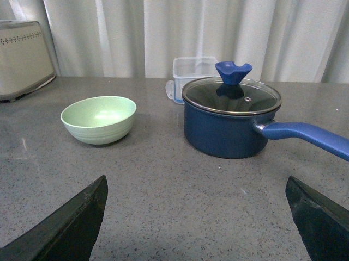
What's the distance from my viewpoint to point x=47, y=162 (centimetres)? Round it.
36

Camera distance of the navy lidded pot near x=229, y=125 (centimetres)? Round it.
32

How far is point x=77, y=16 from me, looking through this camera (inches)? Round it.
27

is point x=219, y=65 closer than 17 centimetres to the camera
No.

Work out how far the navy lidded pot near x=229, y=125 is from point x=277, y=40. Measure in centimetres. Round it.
52

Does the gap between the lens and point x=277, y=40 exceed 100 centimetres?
No.

